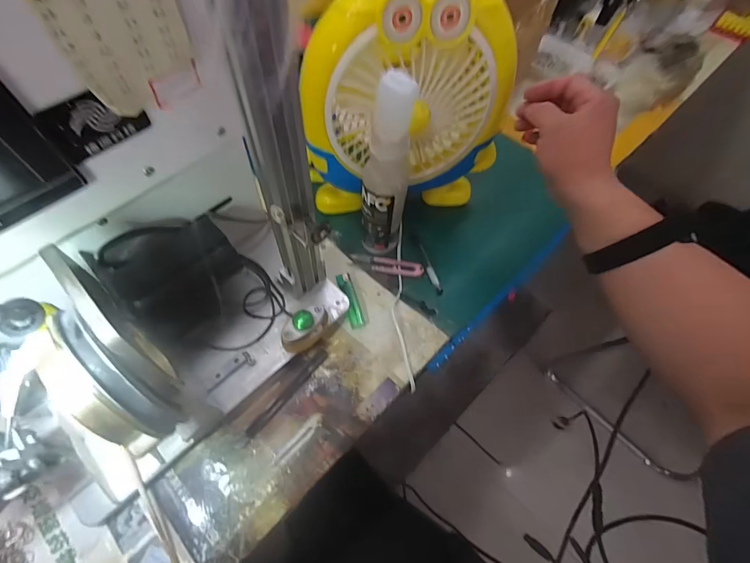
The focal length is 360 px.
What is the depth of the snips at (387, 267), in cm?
49.0
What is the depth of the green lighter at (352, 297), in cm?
46.5
